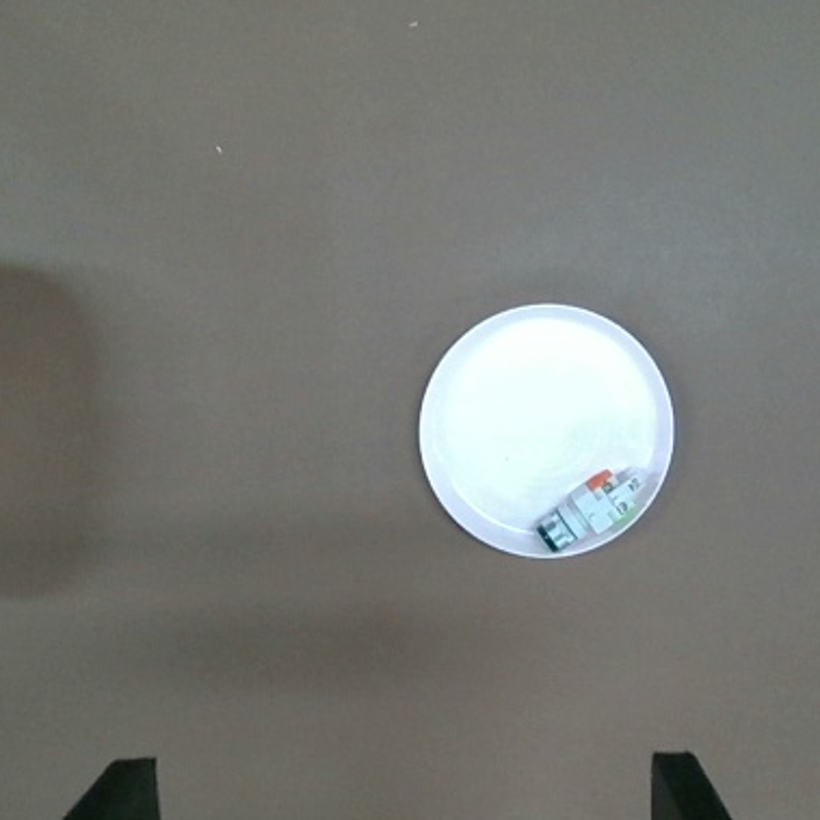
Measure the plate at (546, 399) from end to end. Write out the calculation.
Physical size ~ 18.6 cm
Opposite edges: (547, 303), (547, 557)
Size in the image = 557 - 303 = 254 px
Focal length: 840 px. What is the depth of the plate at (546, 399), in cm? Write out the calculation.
Distance = focal length * physical size / size in the image = 840 * 18.6 / 254 = 61.5 cm
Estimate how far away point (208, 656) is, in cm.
66.0
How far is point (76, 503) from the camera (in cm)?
65.2
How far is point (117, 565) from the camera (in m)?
0.656
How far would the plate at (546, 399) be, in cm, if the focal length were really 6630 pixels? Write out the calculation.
Distance = focal length * physical size / size in the image = 6630 * 18.6 / 254 = 485.5 cm
